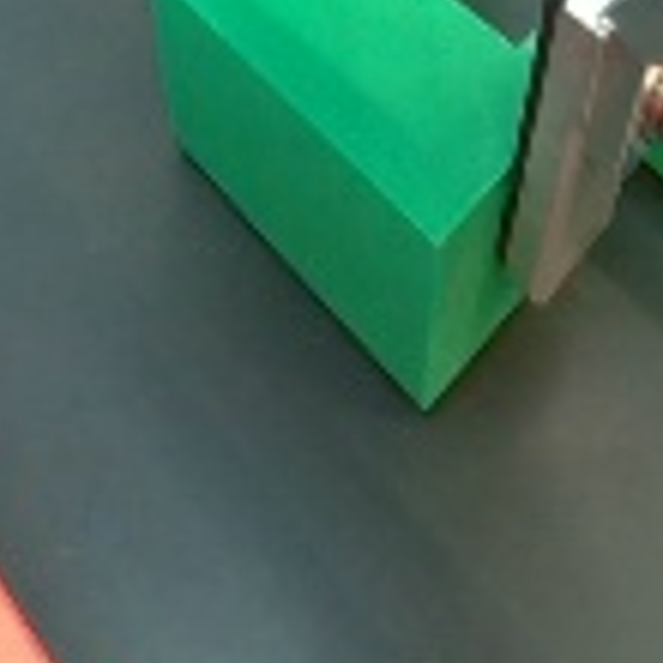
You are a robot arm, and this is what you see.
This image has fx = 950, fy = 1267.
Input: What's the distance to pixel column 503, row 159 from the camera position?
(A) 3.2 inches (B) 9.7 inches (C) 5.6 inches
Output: C
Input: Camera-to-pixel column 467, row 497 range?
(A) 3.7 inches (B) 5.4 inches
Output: B
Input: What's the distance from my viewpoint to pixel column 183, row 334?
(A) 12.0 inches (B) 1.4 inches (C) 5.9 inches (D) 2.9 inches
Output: C
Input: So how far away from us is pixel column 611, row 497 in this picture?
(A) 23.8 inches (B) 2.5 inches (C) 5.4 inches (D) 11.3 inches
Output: C
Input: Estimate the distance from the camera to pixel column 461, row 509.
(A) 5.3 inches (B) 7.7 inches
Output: A
